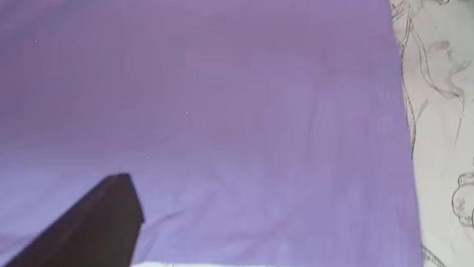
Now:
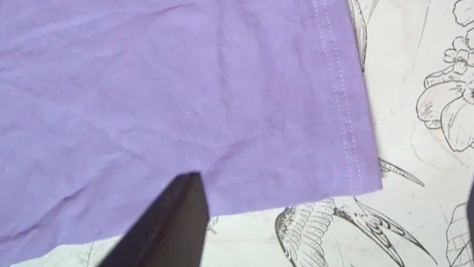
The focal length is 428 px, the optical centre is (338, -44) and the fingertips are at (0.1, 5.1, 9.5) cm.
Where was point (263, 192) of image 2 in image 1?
[325, 250]
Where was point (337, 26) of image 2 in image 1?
[395, 115]
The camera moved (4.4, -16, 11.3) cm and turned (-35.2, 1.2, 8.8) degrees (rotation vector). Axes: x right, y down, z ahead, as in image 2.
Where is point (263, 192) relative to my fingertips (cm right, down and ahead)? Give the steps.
Same point in image 1: (325, 250)
Lens distortion: small
Corrected for the turn = (325, 250) rotated by (35.2, -1.2, -8.8) degrees = (338, -49)
Disparity in y = -49 - 192 = -241 px
Pixels from centre = -49 - (-44) = -5 px
Depth = (focal length · move down - pixels from centre · move ahead) / disparity = (428 · (-16) - (-5) · 11.3) / (-241) = (-6848 - (-56.5)) / (-241) = -6791.5 / (-241) = 28.2 cm
Right of the camera ≈ -5.0 cm
Down from the camera ≈ 14.5 cm
Offset = (right, down, depth) - fingertips = (-5.0, 14.5, 28.2) - (0.1, 5.1, 9.5) = (-5.1, 9.4, 18.7) cm
Would closing now pinch that exact spot? no
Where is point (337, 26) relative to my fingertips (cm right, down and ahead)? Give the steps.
Same point in image 1: (395, 115)
Lens distortion: small
Corrected for the turn = (395, 115) rotated by (35.2, -1.2, -8.8) degrees = (387, -166)
Disparity in y = -166 - 26 = -192 px
Pixels from centre = -166 - (-44) = -122 px
Depth = (focal length · move down - pixels from centre · move ahead) / disparity = (428 · (-16) - (-122) · 11.3) / (-192) = (-6848 - (-1378.6)) / (-192) = -5469.4 / (-192) = 28.5 cm
Right of the camera ≈ -0.1 cm
Down from the camera ≈ 4.4 cm
Offset = (right, down, depth) - fingertips = (-0.1, 4.4, 28.5) - (0.1, 5.1, 9.5) = (-0.2, -0.7, 19.0) cm
Would closing now pinch that exact spot? no
